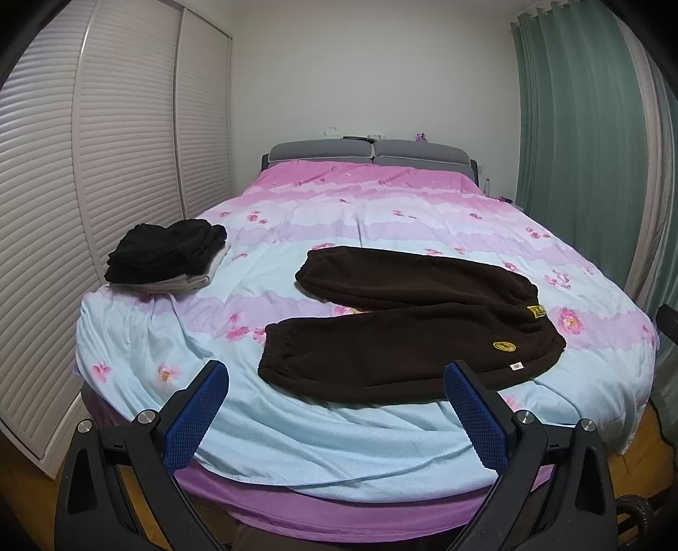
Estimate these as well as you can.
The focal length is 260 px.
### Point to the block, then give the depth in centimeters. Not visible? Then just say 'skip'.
skip

### Would pixel 404,305 be farther from the viewpoint than pixel 376,432?
Yes

### Guess how far the bed at 297,441 is from the lens. Not visible? Then just say 'skip'.
26.6 centimetres

